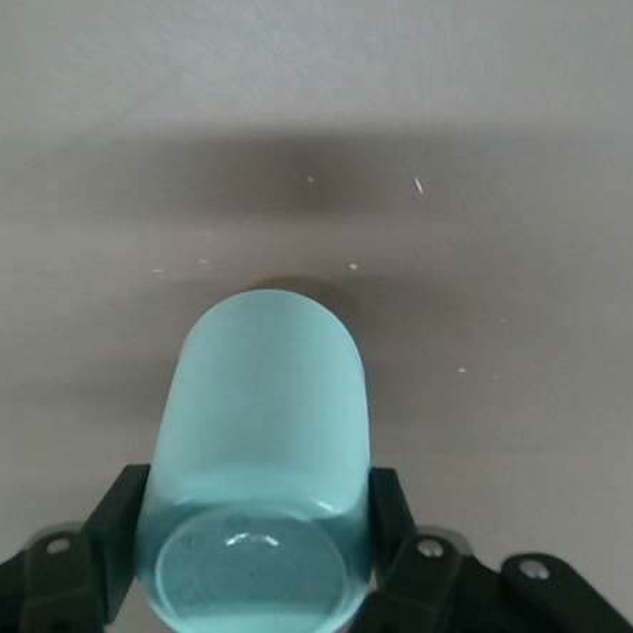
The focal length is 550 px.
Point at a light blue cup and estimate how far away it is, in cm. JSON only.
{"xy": [254, 534], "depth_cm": 12.1}
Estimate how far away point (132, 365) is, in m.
0.23
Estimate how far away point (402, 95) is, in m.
0.19
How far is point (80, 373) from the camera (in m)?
0.23
